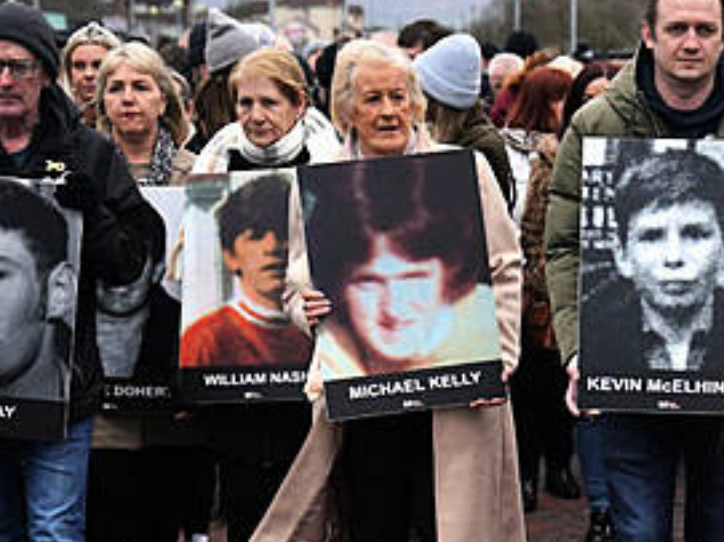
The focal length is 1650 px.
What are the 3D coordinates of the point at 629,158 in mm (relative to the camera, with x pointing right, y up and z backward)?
(736, 310, -4515)

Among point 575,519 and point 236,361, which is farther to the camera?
point 575,519

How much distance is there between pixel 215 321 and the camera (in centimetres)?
544

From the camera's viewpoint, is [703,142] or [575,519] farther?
[575,519]

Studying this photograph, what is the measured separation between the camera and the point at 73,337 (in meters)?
5.03

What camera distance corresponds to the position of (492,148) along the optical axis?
6230 millimetres

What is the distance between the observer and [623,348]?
4.49m

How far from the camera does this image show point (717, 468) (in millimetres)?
4651

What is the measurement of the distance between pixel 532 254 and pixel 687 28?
3.13 metres

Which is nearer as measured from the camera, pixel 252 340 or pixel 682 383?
pixel 682 383

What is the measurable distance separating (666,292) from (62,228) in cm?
180

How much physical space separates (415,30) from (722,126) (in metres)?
6.77

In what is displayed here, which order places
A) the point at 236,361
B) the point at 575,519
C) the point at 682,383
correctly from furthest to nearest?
the point at 575,519 → the point at 236,361 → the point at 682,383

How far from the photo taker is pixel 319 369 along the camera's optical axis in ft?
16.3

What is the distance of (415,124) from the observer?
17.5ft

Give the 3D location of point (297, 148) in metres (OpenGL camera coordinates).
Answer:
(-0.21, 0.41, -5.58)

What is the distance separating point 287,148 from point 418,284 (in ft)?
2.84

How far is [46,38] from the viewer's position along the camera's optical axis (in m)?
5.18

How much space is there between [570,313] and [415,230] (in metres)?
0.57

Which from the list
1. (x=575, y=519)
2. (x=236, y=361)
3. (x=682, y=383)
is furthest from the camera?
(x=575, y=519)

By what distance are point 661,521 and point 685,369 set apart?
49cm

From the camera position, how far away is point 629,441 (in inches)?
182

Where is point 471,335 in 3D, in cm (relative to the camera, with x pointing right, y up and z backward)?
(33, -19, -492)
